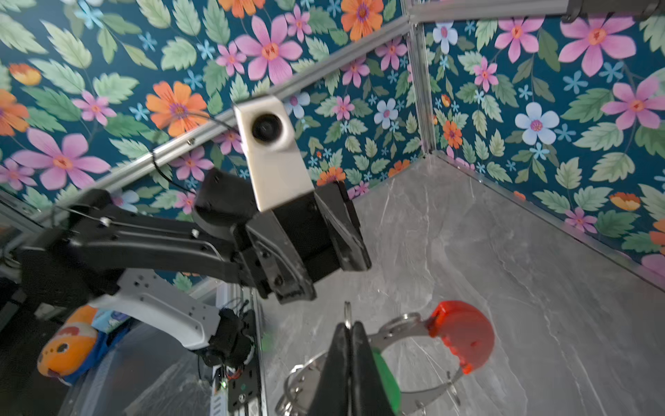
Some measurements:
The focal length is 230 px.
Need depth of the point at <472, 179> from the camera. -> 68.5 cm
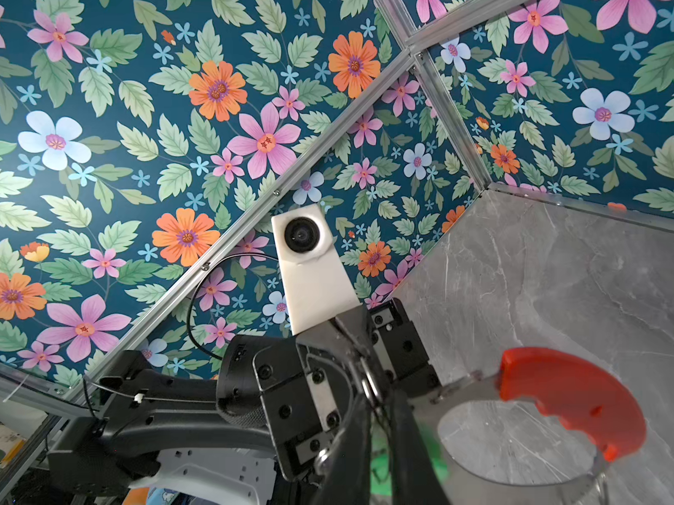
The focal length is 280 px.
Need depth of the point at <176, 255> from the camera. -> 66.6 cm
